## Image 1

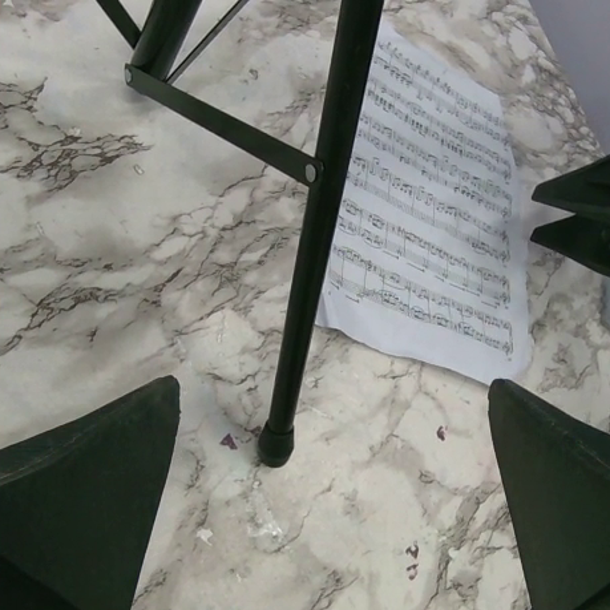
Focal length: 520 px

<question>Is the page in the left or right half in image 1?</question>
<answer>Right</answer>
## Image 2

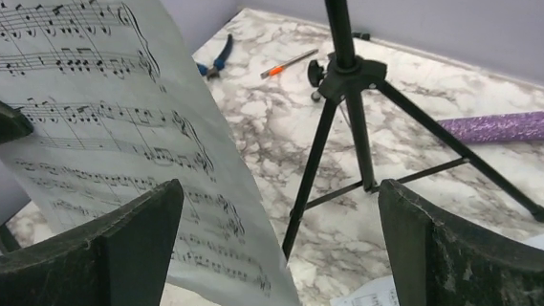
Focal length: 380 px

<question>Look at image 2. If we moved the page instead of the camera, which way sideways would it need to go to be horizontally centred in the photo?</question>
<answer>Right</answer>
